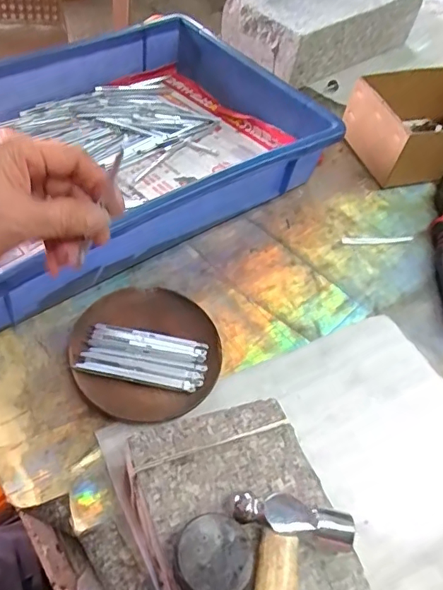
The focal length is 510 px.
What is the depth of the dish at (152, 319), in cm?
39.9
